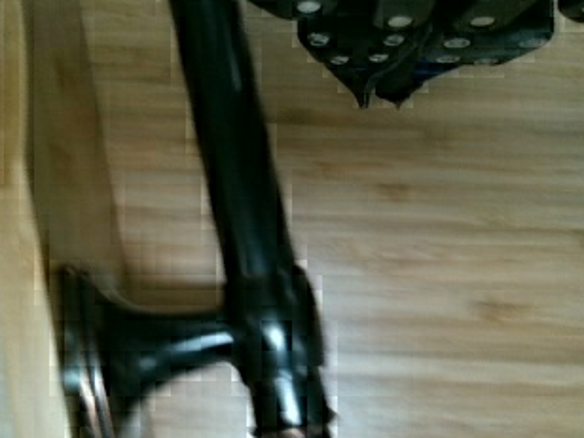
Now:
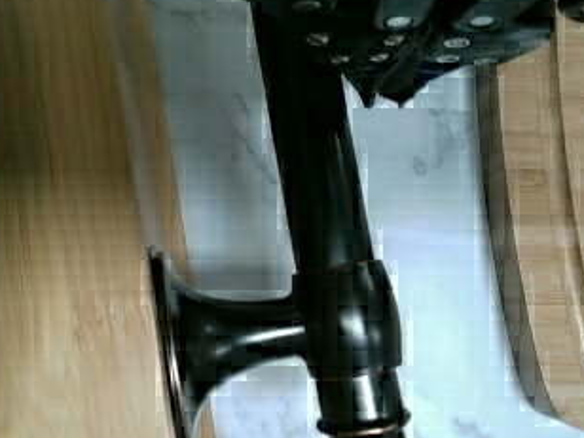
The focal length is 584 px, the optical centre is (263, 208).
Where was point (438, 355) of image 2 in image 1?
out of view
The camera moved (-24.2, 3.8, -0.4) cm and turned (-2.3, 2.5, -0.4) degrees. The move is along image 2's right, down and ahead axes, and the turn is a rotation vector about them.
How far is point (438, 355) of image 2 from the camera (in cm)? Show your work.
Match in image 1: out of view, so can't triangulate
Estimated depth ≈ 22.5 cm
